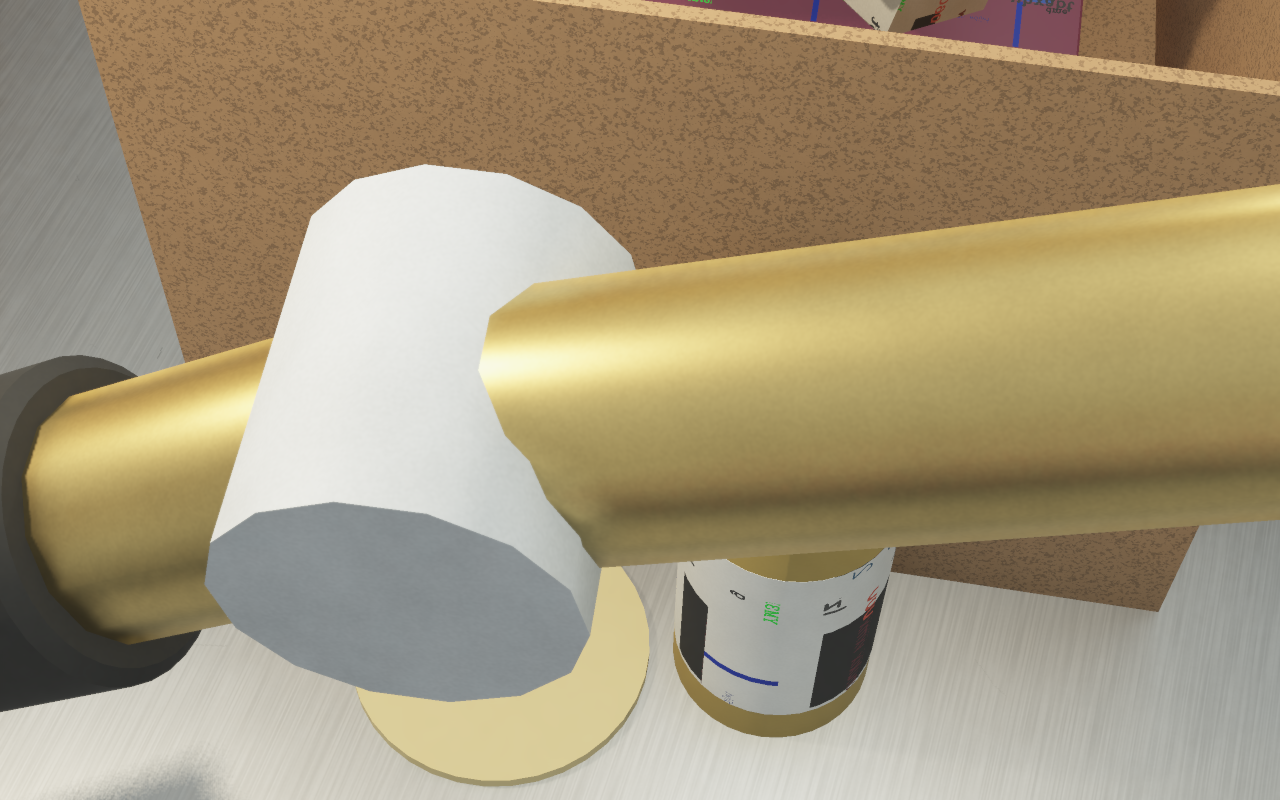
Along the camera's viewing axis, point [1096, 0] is 75.0 centimetres out.
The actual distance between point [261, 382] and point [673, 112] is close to 17.6 centimetres.
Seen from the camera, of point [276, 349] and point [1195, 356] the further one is point [276, 349].
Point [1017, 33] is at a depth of 65.2 centimetres.
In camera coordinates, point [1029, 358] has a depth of 25.8 centimetres.
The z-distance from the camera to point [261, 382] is 30.6 centimetres.
